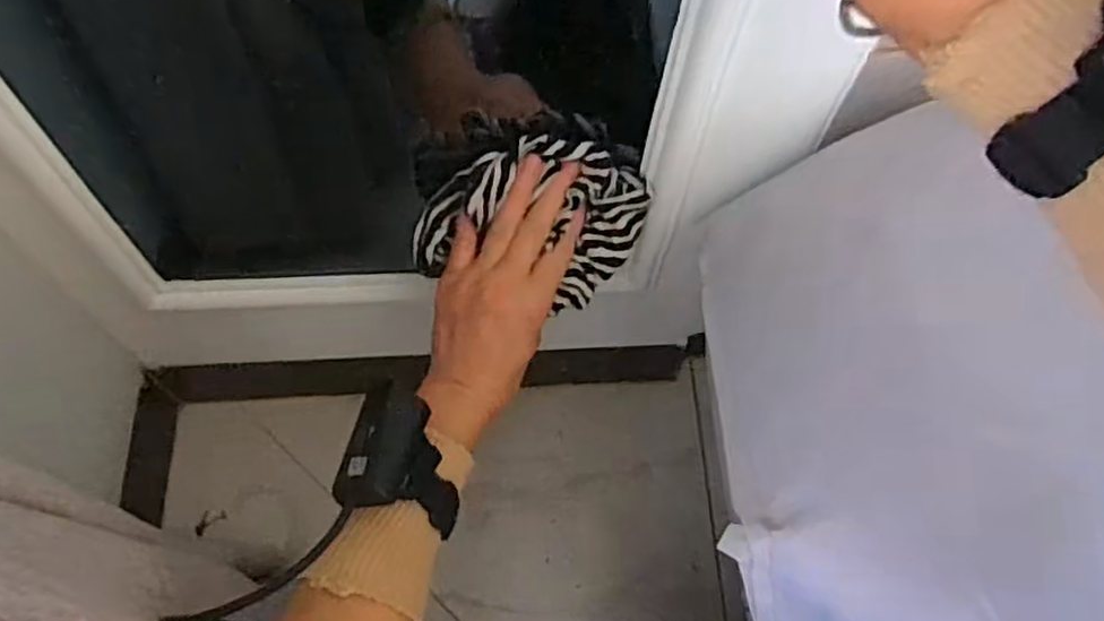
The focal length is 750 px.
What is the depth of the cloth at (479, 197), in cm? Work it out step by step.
Edges: (416, 218), (647, 218)
Physical span ≈ 14.7 cm
Span in pixels = 647 - 416 = 231 px
Depth = focal length × physical span / span in pixels = 750 × 14.7 / 231 = 47.7 cm
